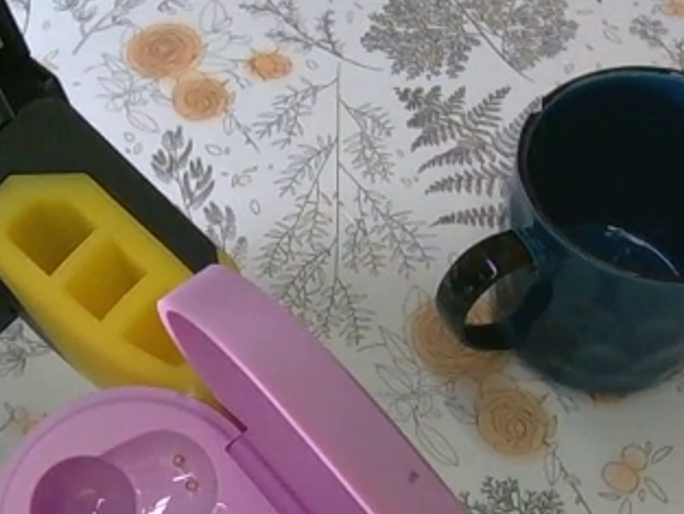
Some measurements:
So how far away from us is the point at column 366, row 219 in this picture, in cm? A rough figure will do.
Approximately 38 centimetres.
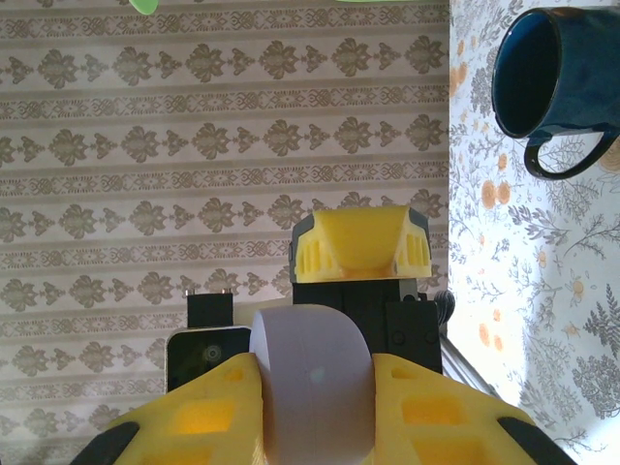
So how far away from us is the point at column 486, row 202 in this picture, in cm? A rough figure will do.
Approximately 52 centimetres.
